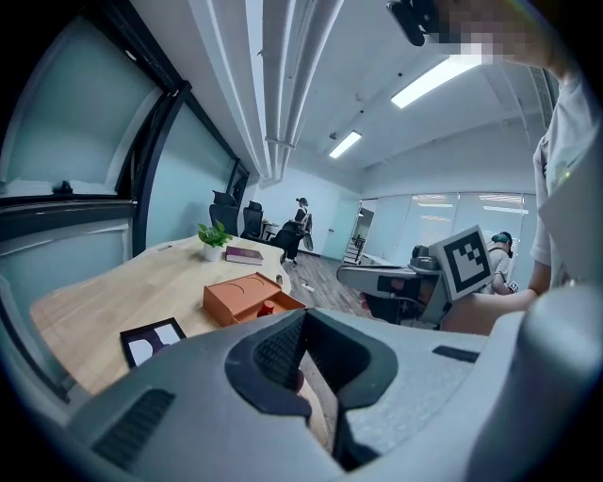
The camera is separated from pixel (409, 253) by 2.54 m.
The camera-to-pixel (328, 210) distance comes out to 4.61 m.
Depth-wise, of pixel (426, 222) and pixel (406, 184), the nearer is pixel (426, 222).
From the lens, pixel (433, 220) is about 2.13 m away.
